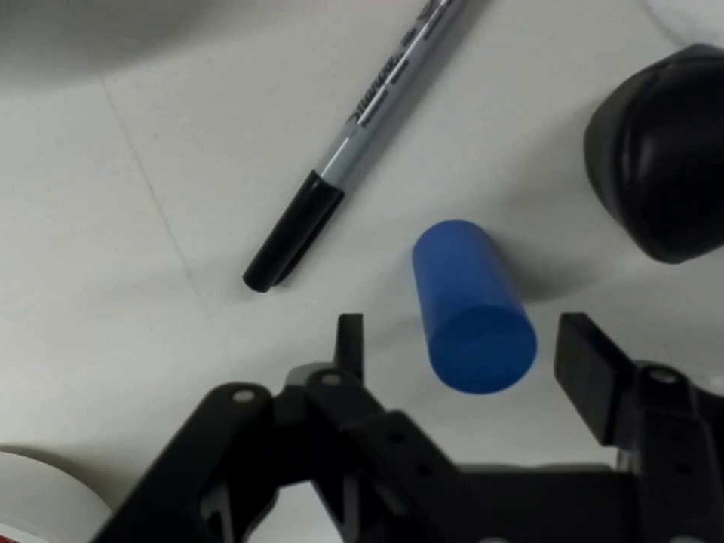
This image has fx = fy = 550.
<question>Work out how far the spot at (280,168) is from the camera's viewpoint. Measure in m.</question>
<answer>0.183m</answer>
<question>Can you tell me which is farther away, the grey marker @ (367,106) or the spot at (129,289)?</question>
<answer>the spot at (129,289)</answer>
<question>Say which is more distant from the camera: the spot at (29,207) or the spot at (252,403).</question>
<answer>the spot at (29,207)</answer>
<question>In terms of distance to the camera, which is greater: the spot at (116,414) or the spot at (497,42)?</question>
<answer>the spot at (116,414)</answer>
